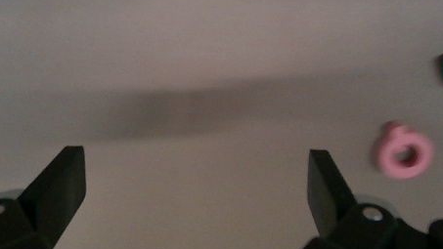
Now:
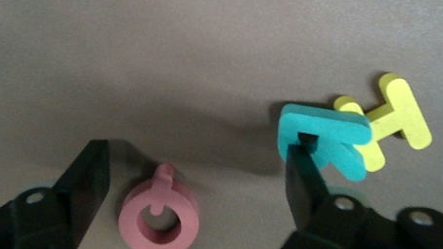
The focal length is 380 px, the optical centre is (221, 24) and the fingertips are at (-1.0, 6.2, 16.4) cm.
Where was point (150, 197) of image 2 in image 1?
[392, 143]
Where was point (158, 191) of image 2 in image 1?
[397, 138]
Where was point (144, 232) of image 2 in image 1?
[398, 164]
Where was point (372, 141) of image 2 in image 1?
out of view
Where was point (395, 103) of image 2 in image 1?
out of view
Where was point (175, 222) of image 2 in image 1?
[415, 151]
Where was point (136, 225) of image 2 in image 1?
[390, 161]
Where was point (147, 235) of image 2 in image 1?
[400, 165]
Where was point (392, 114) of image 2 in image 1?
out of view
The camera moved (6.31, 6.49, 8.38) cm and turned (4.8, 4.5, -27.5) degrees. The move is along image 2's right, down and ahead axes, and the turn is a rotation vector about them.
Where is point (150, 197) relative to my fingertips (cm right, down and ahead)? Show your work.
Same point in image 1: (392, 143)
Lens distortion: small
Corrected for the turn = (392, 143) rotated by (-4.8, -4.5, 27.5) degrees = (282, 235)
Parallax in x = 282 - 150 = 132 px
Pixels from centre = 282 - 221 = 61 px
Depth = (focal length × move right - pixels from centre × move ahead) / parallax = (380 × 6.31 - 61 × 8.38) / 132 = (2397.8 - 511.18) / 132 = 1886.62 / 132 = 14.3 cm
Right of the camera = (x - centre x) × depth / focal length = (150 - 221) × 14.3 / 380 = -2.7 cm
Down from the camera = (y - centre y) × depth / focal length = (197 - 24) × 14.3 / 380 = 6.5 cm
From the fingertips = (right, down, depth) - fingertips = (-2.7, 6.5, 14.3) - (-1.0, 6.2, 16.4) = (-1.7, 0.3, -2.1) cm
Between the fingers? yes
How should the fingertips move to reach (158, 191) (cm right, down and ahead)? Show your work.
Same point in image 1: (397, 138)
Lens distortion: small
Corrected for the turn = (397, 138) rotated by (-4.8, -4.5, 27.5) degrees = (289, 232)
Parallax in x = 289 - 158 = 131 px
Pixels from centre = 289 - 221 = 68 px
Depth = (focal length × move right - pixels from centre × move ahead) / parallax = (380 × 6.31 - 68 × 8.38) / 131 = (2397.8 - 569.84) / 131 = 1827.96 / 131 = 14.0 cm
Right of the camera = (x - centre x) × depth / focal length = (158 - 221) × 14.0 / 380 = -2.3 cm
Down from the camera = (y - centre y) × depth / focal length = (191 - 24) × 14.0 / 380 = 6.2 cm
From the fingertips = (right, down, depth) - fingertips = (-2.3, 6.2, 14.0) - (-1.0, 6.2, 16.4) = (-1.3, 0.0, -2.4) cm
Between the fingers? yes
